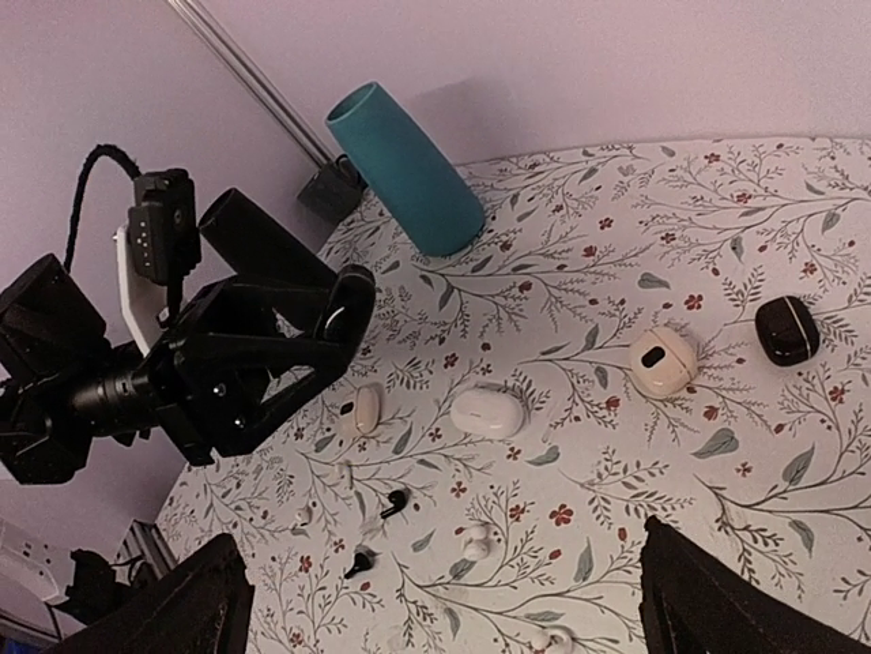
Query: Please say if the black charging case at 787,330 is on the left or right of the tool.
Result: right
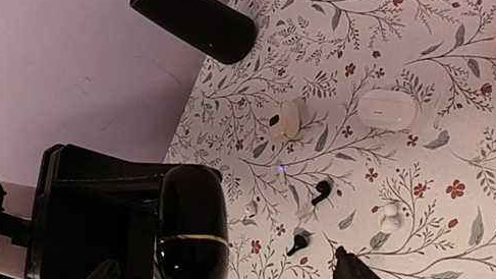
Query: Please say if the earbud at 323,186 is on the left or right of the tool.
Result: right
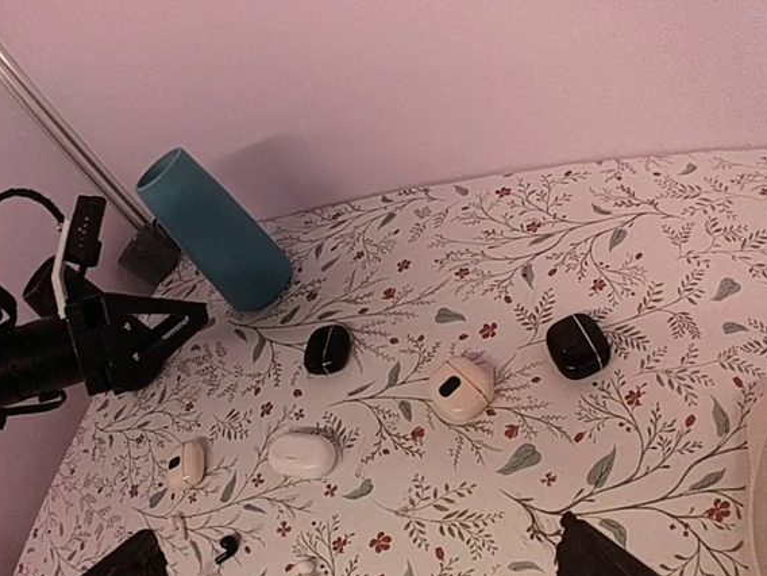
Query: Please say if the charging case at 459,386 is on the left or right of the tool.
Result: right
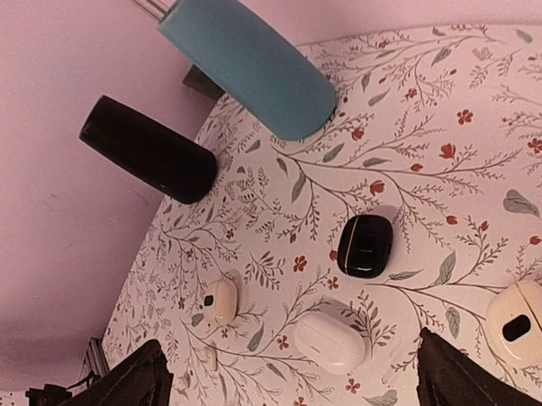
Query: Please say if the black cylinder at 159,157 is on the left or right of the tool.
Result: left
